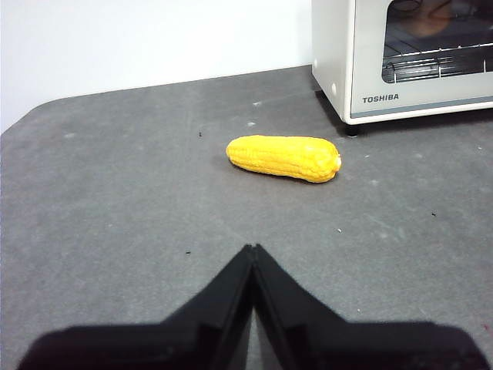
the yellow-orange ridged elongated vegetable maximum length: 13.6 cm.
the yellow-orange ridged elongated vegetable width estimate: 4.4 cm.
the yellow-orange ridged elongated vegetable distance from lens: 36.6 cm.
